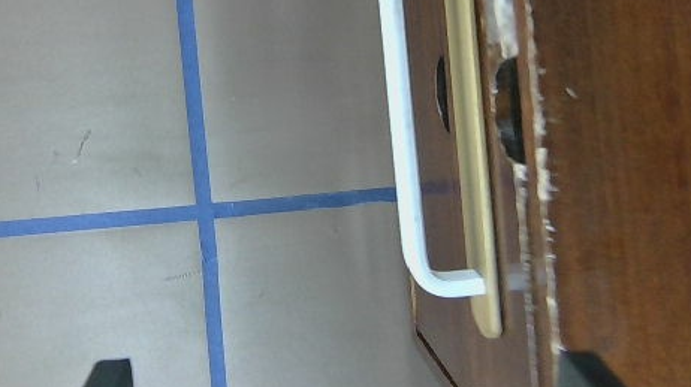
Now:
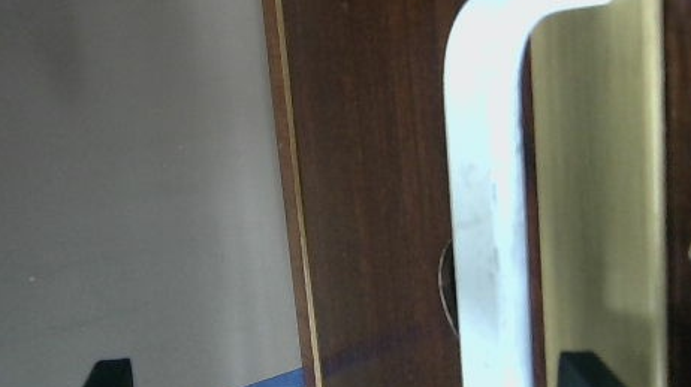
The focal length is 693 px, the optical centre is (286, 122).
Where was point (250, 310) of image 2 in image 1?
[362, 140]
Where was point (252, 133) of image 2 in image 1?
[366, 28]
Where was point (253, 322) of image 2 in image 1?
[364, 148]
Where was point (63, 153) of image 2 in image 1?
[252, 30]
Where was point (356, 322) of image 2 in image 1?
hidden
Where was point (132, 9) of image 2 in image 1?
out of view
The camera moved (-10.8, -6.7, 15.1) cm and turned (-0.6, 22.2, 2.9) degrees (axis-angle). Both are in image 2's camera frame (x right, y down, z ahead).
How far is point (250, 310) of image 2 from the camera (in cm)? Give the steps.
In image 1: (362, 140)
Lens distortion: small
Without the rotation = (362, 140) rotated by (0.6, -22.2, -2.9) degrees = (89, 136)
Shift in y = 136 - 310 = -174 px
Pixels from centre = 136 - 122 = 14 px
Depth = (focal length * move down - pixels from centre * move ahead) / shift = (693 * (-6.7) - 14 * 15.1) / (-174) = (-4643.1 - 211.4) / (-174) = -4854.5 / (-174) = 27.9 cm
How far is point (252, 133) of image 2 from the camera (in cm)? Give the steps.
In image 1: (366, 28)
Lens distortion: small
Without the rotation = (366, 28) rotated by (0.6, -22.2, -2.9) degrees = (87, 20)
Shift in x = 87 - 252 = -165 px
Pixels from centre = 87 - 286 = -199 px
Depth = (focal length * move right - pixels from centre * move ahead) / shift = (693 * (-10.8) - (-199) * 15.1) / (-165) = (-7484.4 - (-3004.9)) / (-165) = -4479.5 / (-165) = 27.1 cm
